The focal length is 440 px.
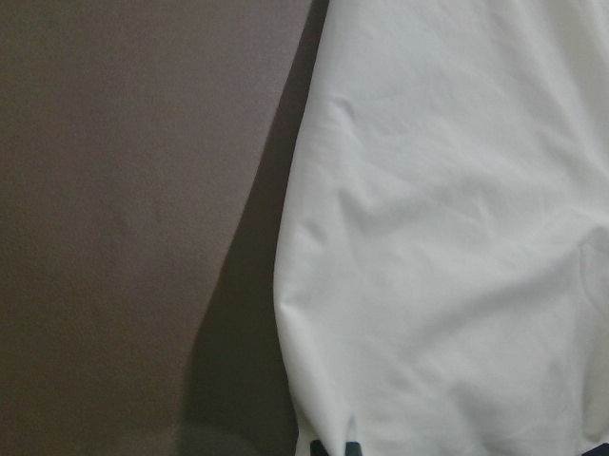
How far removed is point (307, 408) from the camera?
0.516 ft

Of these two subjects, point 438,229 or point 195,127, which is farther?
point 438,229

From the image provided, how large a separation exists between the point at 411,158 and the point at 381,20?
6.8 cm

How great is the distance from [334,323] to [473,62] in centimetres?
17.5

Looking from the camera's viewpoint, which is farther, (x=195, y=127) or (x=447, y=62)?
(x=447, y=62)

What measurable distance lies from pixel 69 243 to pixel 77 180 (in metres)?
0.022

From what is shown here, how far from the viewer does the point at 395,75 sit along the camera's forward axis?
8.56 inches

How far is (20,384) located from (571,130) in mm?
328

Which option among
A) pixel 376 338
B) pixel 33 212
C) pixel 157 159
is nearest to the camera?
pixel 33 212

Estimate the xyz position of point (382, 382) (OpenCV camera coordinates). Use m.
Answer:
(0.033, 0.065, 0.189)

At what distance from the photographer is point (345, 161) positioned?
0.193 m

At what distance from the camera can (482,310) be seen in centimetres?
23.0

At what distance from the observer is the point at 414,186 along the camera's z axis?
217 mm

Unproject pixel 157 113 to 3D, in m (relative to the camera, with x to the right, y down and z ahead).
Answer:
(-0.055, -0.044, 0.166)

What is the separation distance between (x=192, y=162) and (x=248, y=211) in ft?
0.095

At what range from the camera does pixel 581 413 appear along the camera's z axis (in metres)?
0.266

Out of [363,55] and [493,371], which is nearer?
[363,55]

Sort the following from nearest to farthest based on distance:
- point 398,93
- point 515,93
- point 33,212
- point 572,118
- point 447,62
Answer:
point 33,212
point 398,93
point 447,62
point 515,93
point 572,118

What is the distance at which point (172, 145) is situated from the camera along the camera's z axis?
16.8 cm

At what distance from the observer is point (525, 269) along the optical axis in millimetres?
250

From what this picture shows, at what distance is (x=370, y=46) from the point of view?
21.0cm

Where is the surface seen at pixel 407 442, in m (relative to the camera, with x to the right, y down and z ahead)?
(0.045, 0.093, 0.194)
